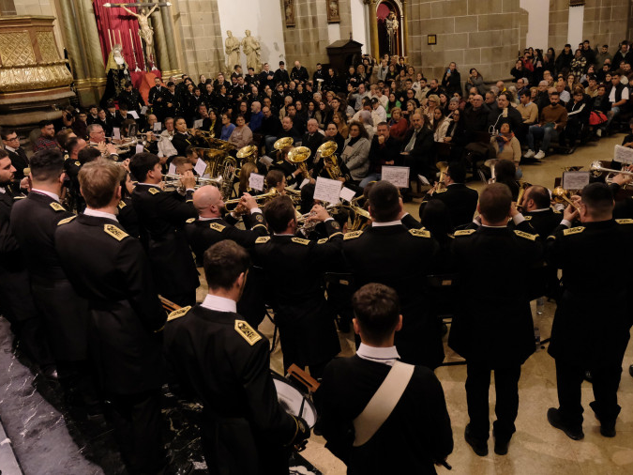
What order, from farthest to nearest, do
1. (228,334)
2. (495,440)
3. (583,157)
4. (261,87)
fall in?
(261,87), (583,157), (495,440), (228,334)

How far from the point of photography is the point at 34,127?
7.56 m

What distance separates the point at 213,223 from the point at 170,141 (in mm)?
5393

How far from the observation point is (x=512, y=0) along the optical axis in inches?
481

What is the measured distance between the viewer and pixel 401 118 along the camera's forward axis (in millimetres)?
9157

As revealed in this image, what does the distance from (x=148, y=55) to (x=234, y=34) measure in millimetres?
2990

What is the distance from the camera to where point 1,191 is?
407 centimetres

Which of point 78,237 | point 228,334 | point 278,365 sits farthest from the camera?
point 278,365

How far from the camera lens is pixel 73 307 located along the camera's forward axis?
3.65m

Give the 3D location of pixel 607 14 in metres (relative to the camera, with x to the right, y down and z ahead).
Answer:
(9.27, -7.11, 16.81)

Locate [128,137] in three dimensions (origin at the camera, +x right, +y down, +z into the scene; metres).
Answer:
(-3.06, -1.64, 9.10)

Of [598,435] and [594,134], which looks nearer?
[598,435]

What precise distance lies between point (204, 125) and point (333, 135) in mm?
3541

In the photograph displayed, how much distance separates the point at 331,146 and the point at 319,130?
272 cm

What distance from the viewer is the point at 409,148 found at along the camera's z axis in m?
8.45

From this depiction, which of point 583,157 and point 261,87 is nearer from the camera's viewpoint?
point 583,157

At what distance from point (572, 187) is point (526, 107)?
595cm

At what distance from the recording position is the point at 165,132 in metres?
9.30

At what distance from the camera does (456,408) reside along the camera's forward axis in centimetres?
386

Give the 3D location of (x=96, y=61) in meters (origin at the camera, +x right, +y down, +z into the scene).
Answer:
(-6.06, -4.86, 15.37)

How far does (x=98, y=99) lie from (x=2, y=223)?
12935mm

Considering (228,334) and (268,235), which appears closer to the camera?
(228,334)

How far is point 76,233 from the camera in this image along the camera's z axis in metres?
2.89
